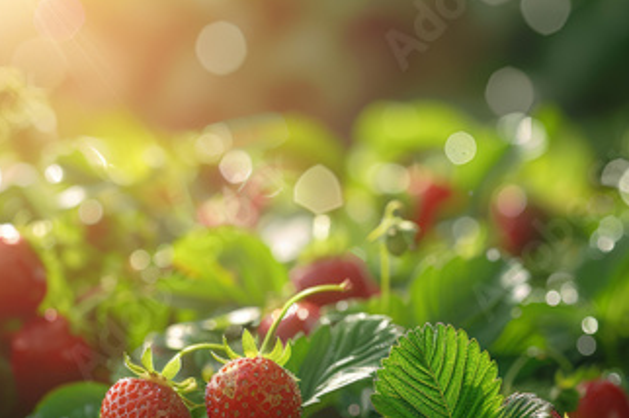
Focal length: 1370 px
Measured from the camera, the strawberry at (141,413) is 0.39 m away.
